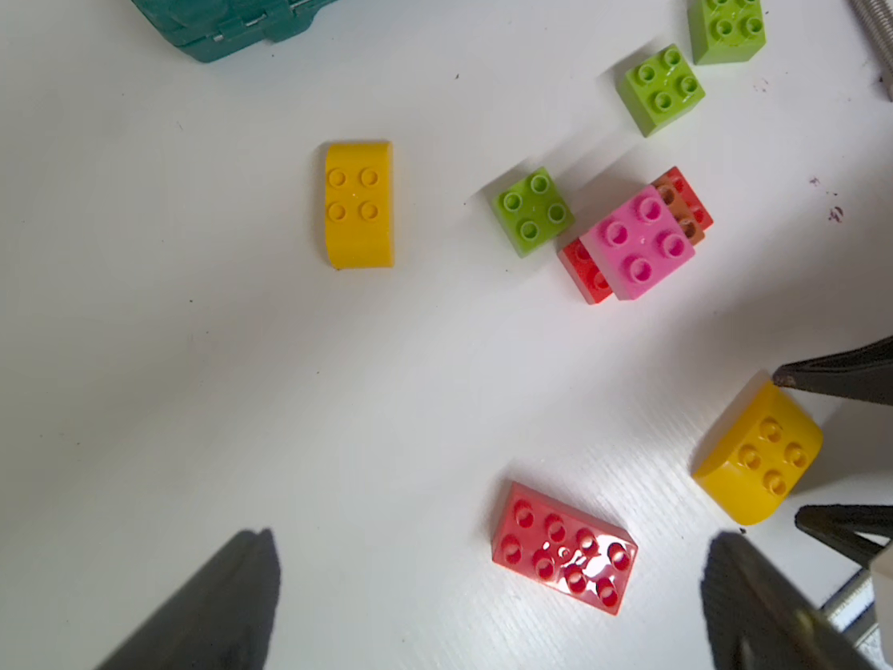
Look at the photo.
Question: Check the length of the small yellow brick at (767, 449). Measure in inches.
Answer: Somewhere around 2.3 inches.

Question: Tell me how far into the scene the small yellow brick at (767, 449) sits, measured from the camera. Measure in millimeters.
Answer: About 260 millimeters.

